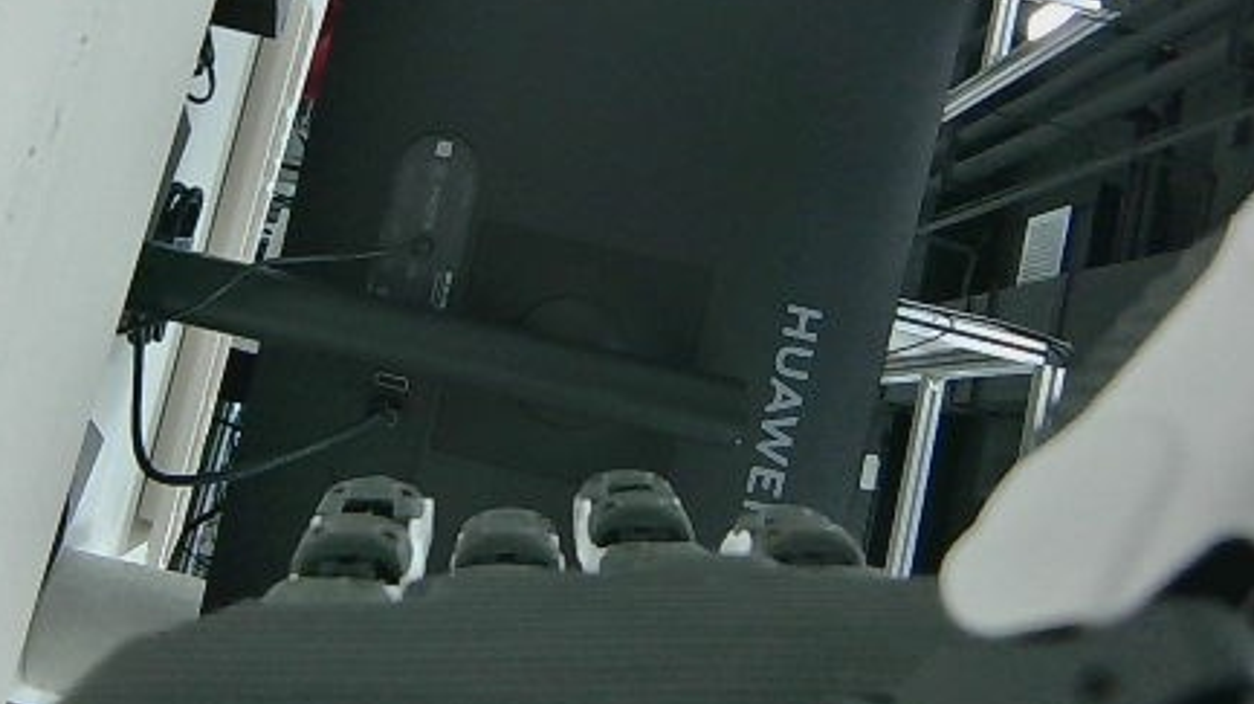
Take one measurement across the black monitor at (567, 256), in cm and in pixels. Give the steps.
Real size ≈ 30.8 cm
Endpoints: (298, 195), (888, 329)
Apparent size = √((888 - 298)² + (329 - 195)²) = 605 px
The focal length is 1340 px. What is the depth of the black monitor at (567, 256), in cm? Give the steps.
Depth = focal length × real size / apparent size = 1340 × 30.8 / 605 = 68.2 cm
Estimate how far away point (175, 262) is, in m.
0.623
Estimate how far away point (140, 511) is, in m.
1.000
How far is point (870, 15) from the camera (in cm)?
67.8
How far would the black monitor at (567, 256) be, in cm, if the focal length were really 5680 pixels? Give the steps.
Depth = focal length × real size / apparent size = 5680 × 30.8 / 605 = 289.2 cm
